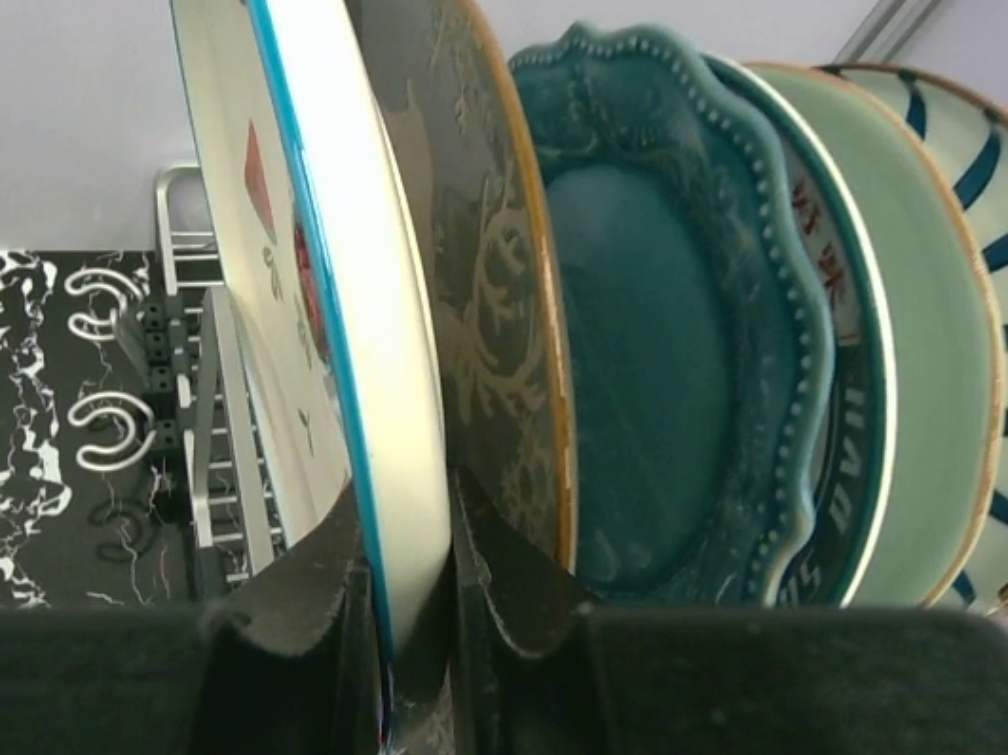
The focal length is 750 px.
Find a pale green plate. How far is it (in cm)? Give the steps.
Location: (940, 302)
Opposite edges: (855, 88), (950, 583)
Span in pixels = √((950 - 855)² + (583 - 88)²) = 504 px
Real span ≈ 12.9 cm
Depth = focal length × real span / span in pixels = 750 × 12.9 / 504 = 19.2 cm
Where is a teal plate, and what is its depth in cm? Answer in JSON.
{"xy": [701, 331], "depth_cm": 18.1}
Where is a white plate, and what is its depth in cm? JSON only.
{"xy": [371, 300], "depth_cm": 9.7}
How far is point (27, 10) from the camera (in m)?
0.404
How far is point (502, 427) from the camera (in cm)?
13.4
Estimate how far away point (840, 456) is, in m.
0.164
